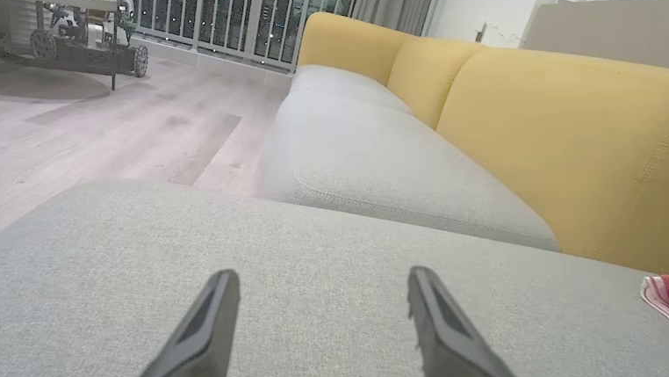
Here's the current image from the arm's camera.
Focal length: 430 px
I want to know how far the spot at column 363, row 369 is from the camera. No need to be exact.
0.28 metres
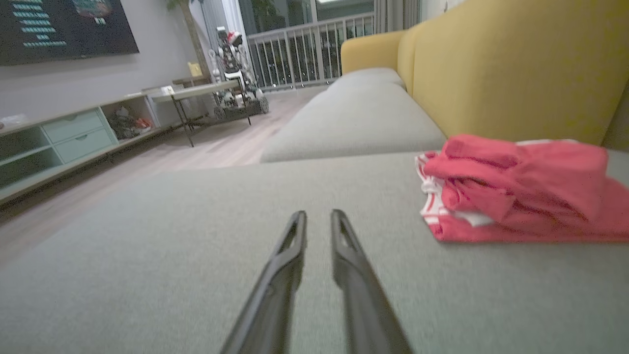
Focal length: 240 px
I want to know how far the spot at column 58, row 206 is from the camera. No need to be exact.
1.49 metres
